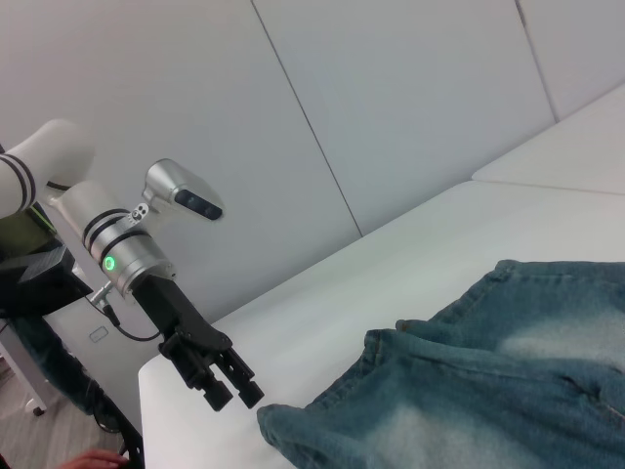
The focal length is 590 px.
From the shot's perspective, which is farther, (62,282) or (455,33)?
(62,282)

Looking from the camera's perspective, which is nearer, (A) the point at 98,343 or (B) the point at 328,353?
(B) the point at 328,353

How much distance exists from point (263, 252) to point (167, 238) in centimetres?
14.5

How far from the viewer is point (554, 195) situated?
0.759 meters

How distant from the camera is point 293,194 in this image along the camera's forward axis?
90.5 cm

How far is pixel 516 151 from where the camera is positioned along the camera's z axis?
0.991 meters

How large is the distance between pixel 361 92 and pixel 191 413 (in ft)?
1.711

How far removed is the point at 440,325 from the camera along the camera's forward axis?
57.4cm

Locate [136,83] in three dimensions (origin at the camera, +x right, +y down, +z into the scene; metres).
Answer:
(-0.245, -0.205, 0.800)

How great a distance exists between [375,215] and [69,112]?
0.470 m

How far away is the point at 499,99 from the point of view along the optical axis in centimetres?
97.5

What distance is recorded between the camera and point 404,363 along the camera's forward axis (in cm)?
54.1

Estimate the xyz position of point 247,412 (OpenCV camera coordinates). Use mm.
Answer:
(-73, 182, 611)

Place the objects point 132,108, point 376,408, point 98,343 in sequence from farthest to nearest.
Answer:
1. point 98,343
2. point 132,108
3. point 376,408

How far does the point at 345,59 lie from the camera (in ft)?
2.892

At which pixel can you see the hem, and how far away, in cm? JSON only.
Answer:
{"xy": [284, 425], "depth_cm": 49.8}

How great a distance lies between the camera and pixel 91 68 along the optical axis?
2.558 feet

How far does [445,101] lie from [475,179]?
0.134m
